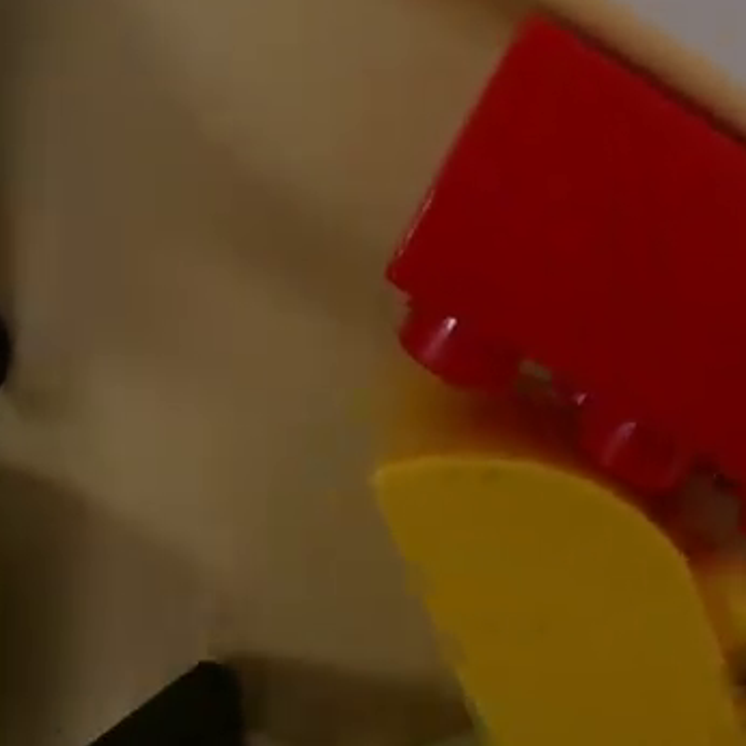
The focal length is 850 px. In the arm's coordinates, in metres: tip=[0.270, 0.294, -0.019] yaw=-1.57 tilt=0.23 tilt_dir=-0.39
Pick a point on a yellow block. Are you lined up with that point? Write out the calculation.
Yellow block: pixel (617, 680)
Spot straight below the gripper: (497, 701)
Gap right in the picture ≈ 0.008 m
Gap up in the picture ≈ 0.016 m
Picture right, in the arm's axes = (cos(yaw), sin(yaw)) = (cos(-1.57), sin(-1.57)) = (0.001, -1.000)
Picture up, in the arm's axes = (-sin(yaw), cos(yaw)) = (1.000, 0.001)
Move = gap right * picture right + gap up * picture up = 0.008 * (0.001, -1.000) + 0.016 * (1.000, 0.001) = (0.016, -0.008) m
Target = tip + move = (0.270, 0.294) + (0.016, -0.008) = (0.286, 0.286) m
Length of the move = sqrt(0.016^2 + (-0.008)^2) = 0.018 m
Lined up (within 0.02 m)? 0.018 < 0.02, so yes
